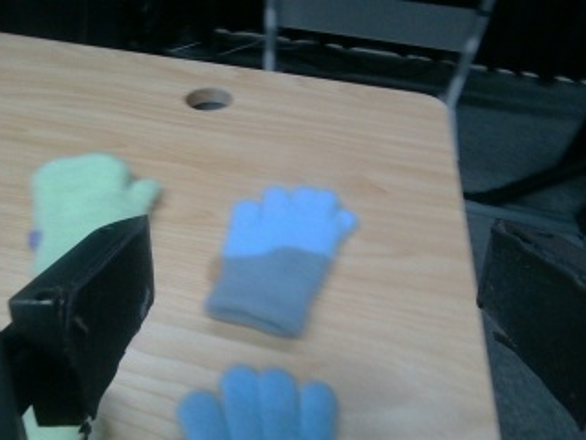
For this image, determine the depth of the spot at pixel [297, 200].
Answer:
30.2 cm
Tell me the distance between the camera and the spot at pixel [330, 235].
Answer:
27.5 cm
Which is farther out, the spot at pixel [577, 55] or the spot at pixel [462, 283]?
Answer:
The spot at pixel [577, 55]
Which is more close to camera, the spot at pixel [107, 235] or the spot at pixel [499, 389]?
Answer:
The spot at pixel [107, 235]
